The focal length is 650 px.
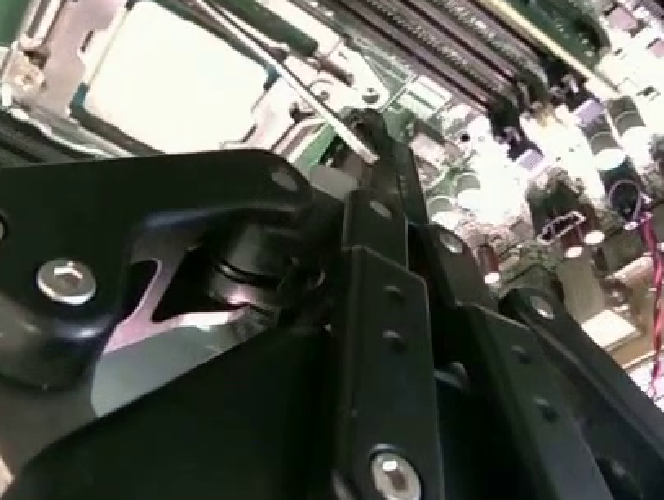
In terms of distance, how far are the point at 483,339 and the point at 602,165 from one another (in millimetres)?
114

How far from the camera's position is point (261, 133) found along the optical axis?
18.7 cm

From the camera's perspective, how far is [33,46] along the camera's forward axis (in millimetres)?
170

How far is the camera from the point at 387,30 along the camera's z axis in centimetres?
16.4

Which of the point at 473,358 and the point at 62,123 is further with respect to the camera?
the point at 62,123

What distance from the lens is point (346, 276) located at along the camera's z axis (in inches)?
3.78

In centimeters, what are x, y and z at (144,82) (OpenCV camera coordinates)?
(-5.1, -4.6, 17.4)

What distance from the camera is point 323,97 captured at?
177 millimetres

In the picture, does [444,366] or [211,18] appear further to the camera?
[211,18]

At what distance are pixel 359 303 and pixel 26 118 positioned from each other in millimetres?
144

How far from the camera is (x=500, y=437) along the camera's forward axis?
0.083m

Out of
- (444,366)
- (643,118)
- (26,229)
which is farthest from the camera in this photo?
(643,118)

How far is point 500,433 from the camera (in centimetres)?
8.4

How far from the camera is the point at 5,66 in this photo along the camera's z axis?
6.93 inches

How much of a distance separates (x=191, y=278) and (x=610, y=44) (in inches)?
4.61

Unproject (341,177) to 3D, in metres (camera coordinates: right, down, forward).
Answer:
(0.002, -0.015, 0.136)

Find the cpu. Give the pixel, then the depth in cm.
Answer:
[173,77], 17.2 cm
